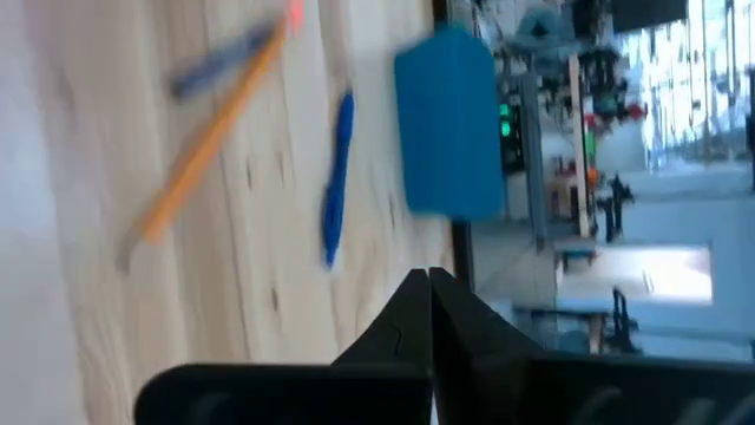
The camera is 17.9 centimeters above the table.
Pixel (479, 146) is 4.8 centimeters above the table.
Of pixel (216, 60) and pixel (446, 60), pixel (216, 60) is lower.
